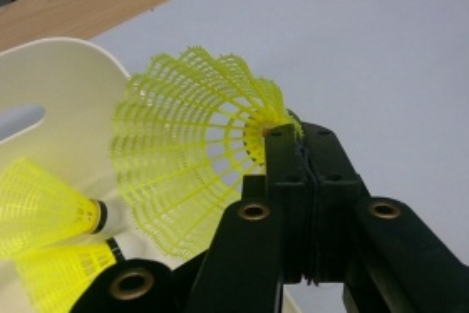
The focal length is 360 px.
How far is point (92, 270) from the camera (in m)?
0.252
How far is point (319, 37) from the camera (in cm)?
40.2
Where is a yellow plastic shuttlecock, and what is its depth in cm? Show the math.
Location: (41, 213)
Edge pixels: (30, 161), (54, 242)
Apparent size = sqrt((54 - 30)^2 + (242 - 161)^2) = 84 px
Real size: about 5.8 cm
Depth = focal length * real size / apparent size = 360 * 5.8 / 84 = 24.9 cm
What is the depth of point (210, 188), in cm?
16.6
